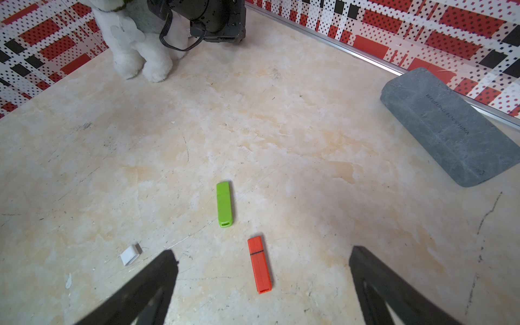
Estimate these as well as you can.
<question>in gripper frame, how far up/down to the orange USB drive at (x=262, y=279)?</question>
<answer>0.120 metres down</answer>
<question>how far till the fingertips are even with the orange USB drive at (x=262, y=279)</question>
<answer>0.067 metres</answer>
